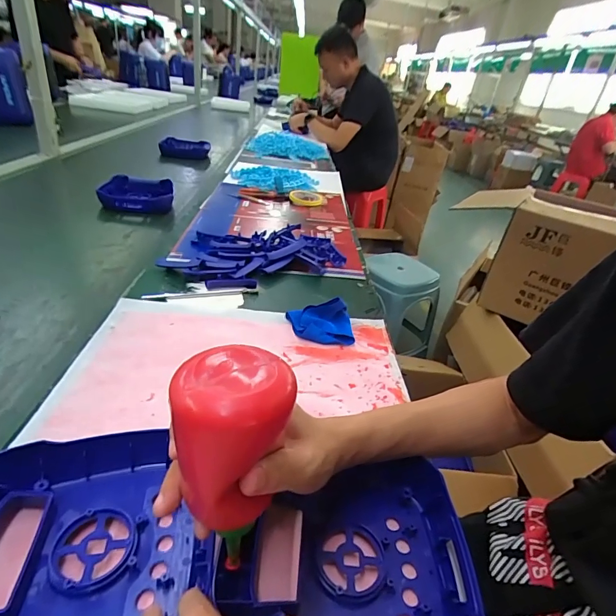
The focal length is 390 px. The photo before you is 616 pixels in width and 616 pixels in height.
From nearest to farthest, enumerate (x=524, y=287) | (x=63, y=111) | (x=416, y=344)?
(x=524, y=287) < (x=416, y=344) < (x=63, y=111)

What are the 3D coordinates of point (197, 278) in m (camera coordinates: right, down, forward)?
(-0.186, -0.050, 0.651)

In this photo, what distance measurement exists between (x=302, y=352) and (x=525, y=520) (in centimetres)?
31.7

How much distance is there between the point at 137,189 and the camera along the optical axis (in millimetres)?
982

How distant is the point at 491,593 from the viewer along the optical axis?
1.124 feet

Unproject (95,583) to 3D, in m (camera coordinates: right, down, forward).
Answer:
(-0.144, 0.187, 0.263)

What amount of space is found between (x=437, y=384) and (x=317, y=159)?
3.728ft

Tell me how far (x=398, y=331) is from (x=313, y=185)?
750 mm

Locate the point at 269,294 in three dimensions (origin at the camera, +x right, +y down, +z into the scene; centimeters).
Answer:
(-6.5, -2.4, 65.9)

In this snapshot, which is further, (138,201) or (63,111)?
(63,111)

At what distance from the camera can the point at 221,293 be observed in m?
0.641

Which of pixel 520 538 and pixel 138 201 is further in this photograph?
pixel 138 201

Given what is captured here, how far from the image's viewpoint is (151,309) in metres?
0.576

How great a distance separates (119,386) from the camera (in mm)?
433

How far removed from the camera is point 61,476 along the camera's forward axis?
32.5 centimetres

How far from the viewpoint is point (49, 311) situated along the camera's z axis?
557 mm

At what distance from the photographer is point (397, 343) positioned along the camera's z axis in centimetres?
169.4

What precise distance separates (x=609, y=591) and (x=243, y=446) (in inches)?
12.81

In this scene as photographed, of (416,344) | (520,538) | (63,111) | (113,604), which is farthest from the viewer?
(63,111)

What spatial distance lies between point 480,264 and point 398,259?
590 mm

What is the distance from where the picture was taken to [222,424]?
180mm

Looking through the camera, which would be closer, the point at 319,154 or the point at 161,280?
the point at 161,280

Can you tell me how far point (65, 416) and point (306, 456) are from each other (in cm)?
28.1
